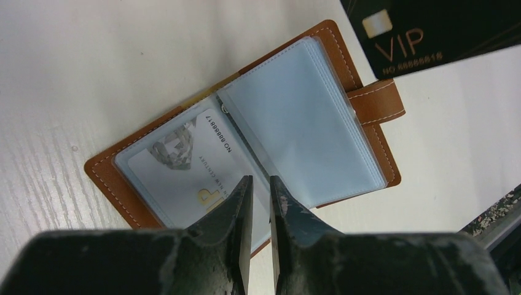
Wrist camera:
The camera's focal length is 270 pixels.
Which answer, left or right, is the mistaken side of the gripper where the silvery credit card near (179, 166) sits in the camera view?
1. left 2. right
2. right
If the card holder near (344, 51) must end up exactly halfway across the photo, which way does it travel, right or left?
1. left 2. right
1. left
